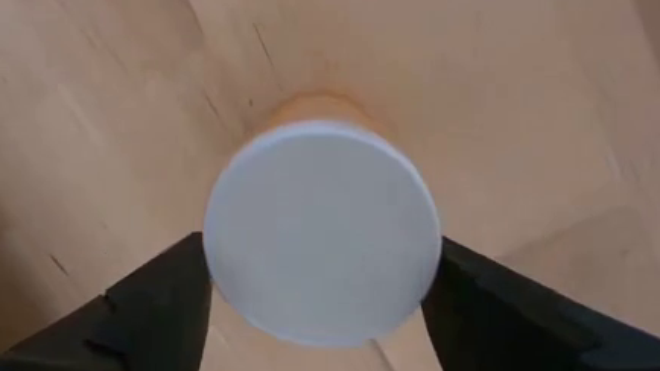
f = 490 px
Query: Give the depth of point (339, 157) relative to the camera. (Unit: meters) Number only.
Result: 0.083
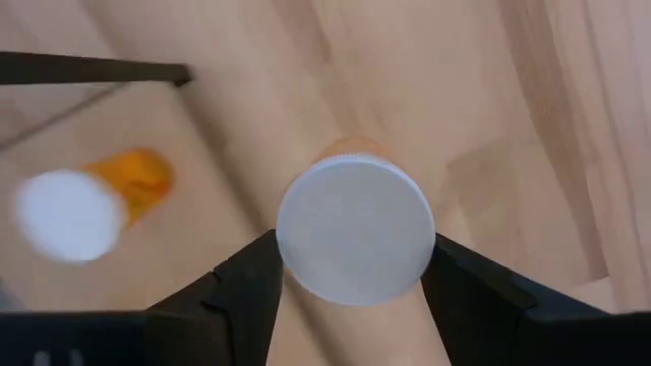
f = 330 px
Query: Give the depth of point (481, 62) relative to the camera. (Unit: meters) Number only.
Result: 0.221
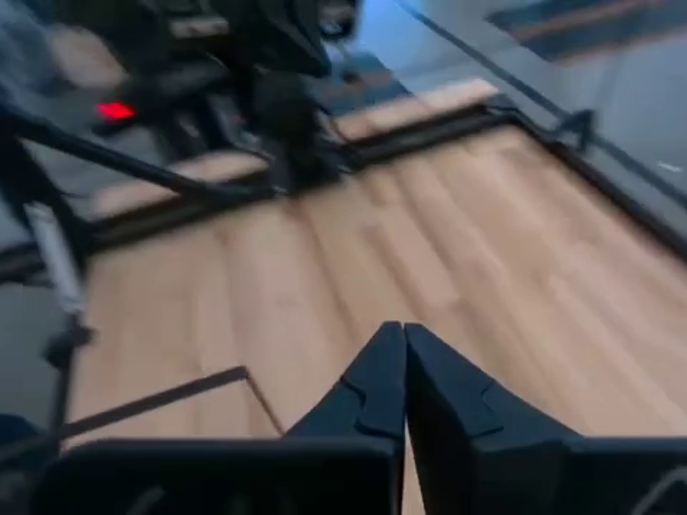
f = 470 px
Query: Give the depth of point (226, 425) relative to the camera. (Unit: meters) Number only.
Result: 0.483
